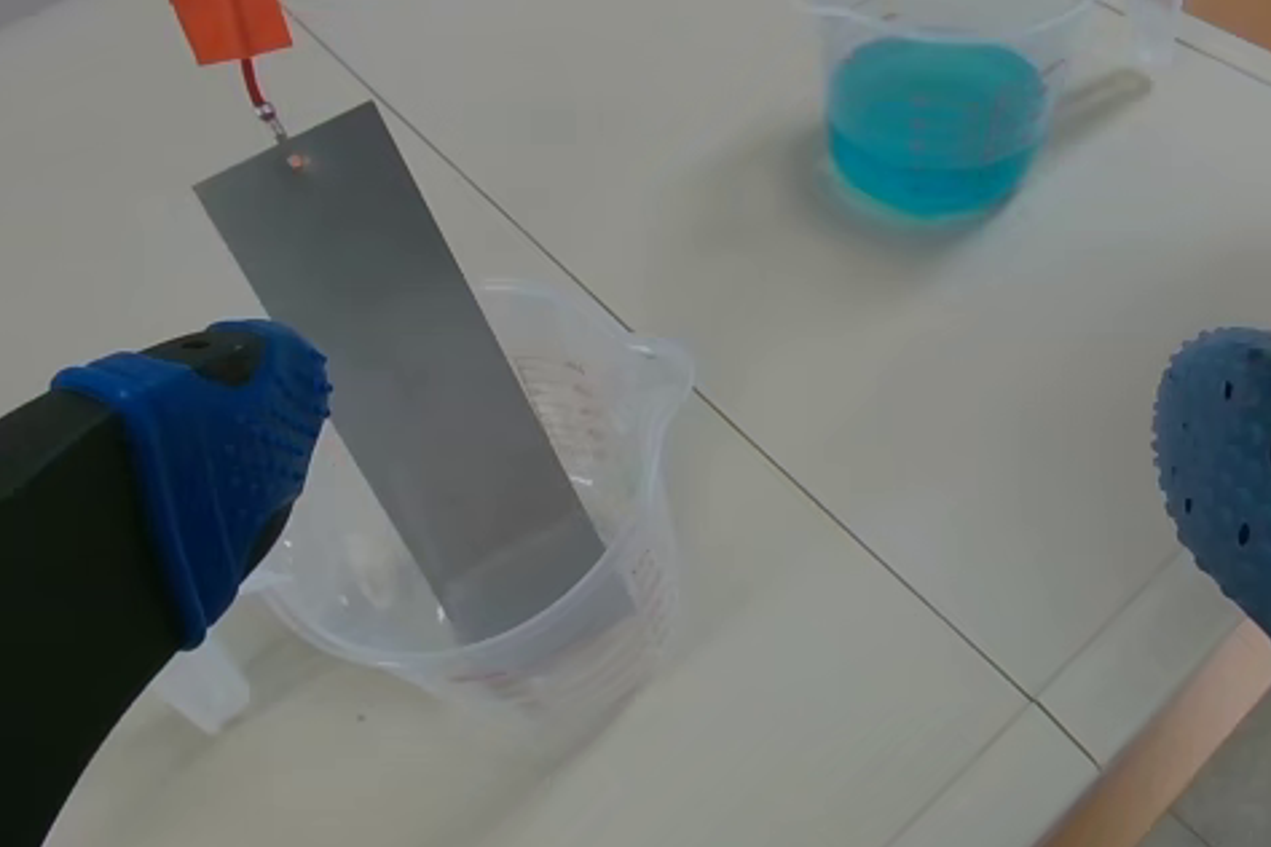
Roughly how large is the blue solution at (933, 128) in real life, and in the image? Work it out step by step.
True size ≈ 7.1 cm
Edge pixels: (829, 122), (1041, 135)
Size in the image = √((1041 - 829)² + (135 - 122)²) = 212 px
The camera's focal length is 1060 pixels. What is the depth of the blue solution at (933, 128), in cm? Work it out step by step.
Distance = focal length · true size / size in the image = 1060 · 7.1 / 212 = 35.5 cm
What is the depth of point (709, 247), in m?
0.375
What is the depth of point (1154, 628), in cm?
27.3
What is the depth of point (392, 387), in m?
0.252
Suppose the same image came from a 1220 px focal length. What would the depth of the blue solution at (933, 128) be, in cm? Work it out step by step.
Distance = focal length · true size / size in the image = 1220 · 7.1 / 212 = 40.9 cm
